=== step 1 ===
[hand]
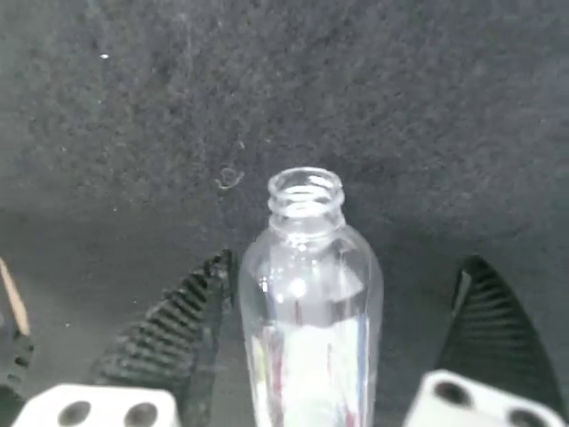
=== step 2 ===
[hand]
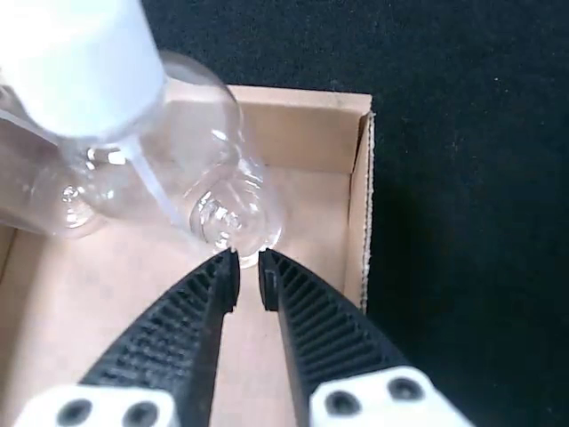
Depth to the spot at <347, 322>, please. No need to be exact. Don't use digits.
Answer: Ninety-eight millimetres.
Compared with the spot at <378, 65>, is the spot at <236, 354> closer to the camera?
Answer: Yes.
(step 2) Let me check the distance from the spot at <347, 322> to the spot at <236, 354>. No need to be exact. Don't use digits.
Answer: Seventy-six millimetres.
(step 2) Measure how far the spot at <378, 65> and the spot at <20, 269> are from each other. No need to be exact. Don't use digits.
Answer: One hundred eighty-six millimetres.
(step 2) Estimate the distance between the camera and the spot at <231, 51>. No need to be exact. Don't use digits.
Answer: One hundred ninety-nine millimetres.
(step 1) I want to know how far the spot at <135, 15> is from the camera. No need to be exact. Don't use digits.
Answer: One hundred eight millimetres.
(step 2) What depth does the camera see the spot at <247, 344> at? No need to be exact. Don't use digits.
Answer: One hundred fifty-nine millimetres.
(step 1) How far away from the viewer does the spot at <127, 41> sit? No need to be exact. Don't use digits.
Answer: One hundred twelve millimetres.
